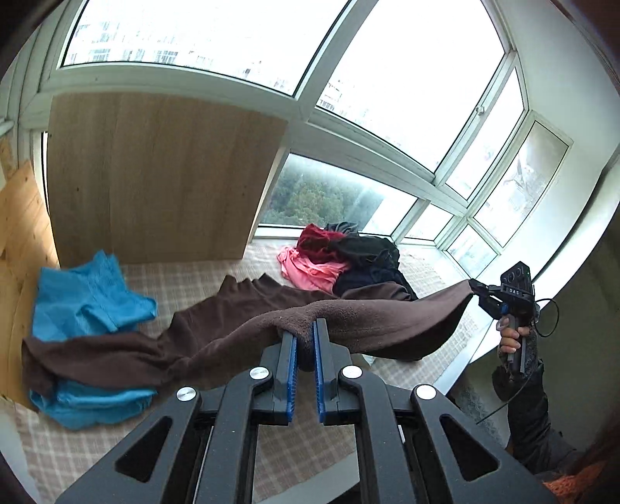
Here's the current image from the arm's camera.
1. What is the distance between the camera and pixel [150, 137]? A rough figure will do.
about 32 cm
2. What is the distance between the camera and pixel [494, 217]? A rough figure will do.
about 142 cm
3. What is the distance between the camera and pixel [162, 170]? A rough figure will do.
about 37 cm
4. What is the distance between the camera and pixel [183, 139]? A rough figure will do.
about 36 cm
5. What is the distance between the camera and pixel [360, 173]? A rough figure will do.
about 72 cm
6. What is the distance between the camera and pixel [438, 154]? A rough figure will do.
about 93 cm
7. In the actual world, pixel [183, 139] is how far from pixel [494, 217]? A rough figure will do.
about 200 cm
